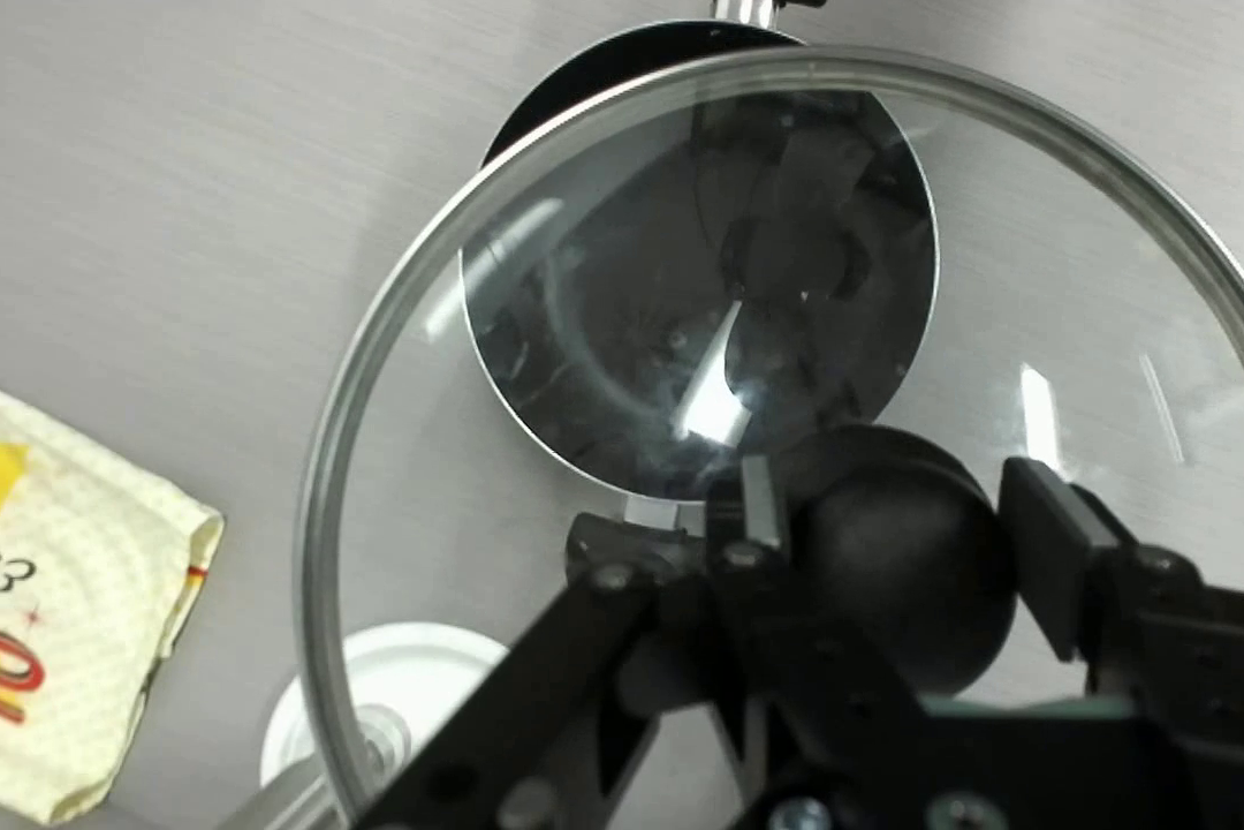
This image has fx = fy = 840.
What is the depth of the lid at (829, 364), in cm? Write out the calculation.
Actual size: about 23.2 cm
Opposite edges: (303, 491), (1237, 266)
Apparent size = sqrt((1237 - 303)^2 + (491 - 266)^2) = 961 px
Depth = focal length * actual size / apparent size = 840 * 23.2 / 961 = 20.3 cm
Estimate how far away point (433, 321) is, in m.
0.210
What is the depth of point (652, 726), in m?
0.120
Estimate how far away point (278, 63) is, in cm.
55.5
